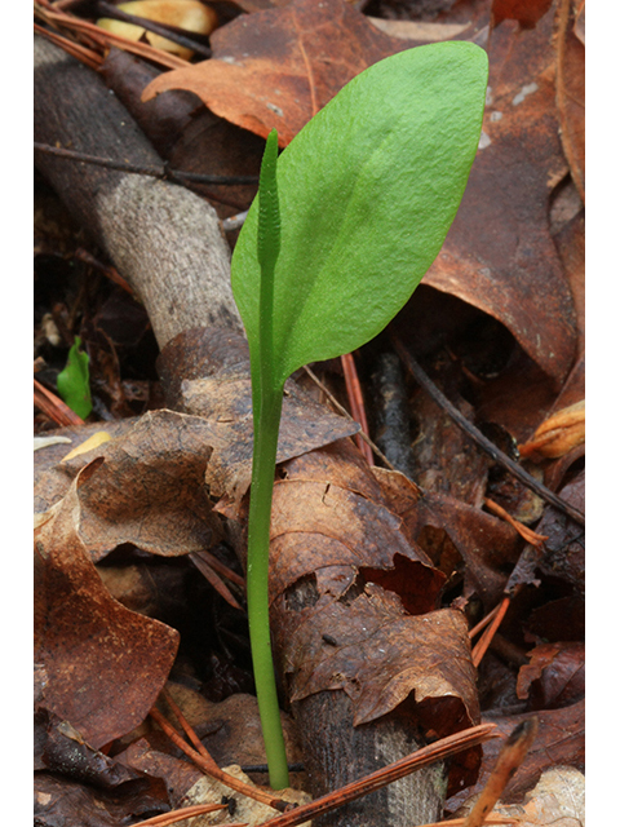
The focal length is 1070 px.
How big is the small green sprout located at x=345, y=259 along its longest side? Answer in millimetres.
Around 103mm long.

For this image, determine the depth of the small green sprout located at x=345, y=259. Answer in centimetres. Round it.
Maybe 15cm.

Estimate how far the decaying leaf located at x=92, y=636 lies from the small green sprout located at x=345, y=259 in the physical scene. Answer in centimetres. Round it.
Estimated: 7cm.

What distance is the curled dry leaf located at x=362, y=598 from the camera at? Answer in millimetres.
Close to 165mm.

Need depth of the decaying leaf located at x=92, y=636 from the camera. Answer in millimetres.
I'd say 174mm.

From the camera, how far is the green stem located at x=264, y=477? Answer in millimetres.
152mm from the camera.

